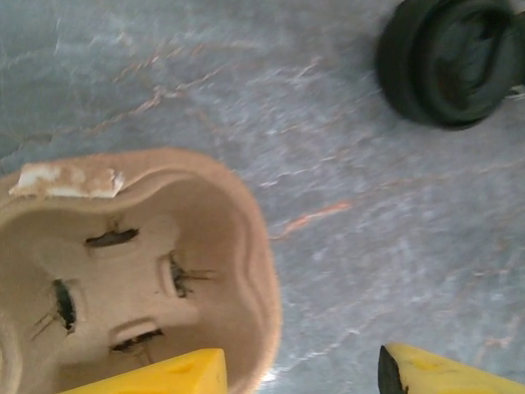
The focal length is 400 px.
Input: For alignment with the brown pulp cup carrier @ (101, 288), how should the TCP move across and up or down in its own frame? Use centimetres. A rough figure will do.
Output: Left: 8 centimetres, then down: 2 centimetres.
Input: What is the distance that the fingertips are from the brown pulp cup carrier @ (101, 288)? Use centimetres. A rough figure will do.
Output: Around 10 centimetres.
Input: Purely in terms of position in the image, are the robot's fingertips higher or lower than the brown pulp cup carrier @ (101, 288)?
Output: Lower.
